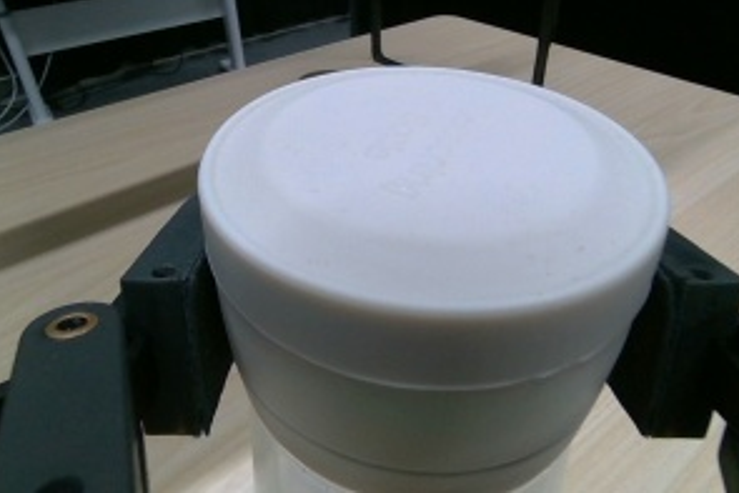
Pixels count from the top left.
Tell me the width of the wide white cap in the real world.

2.1 inches.

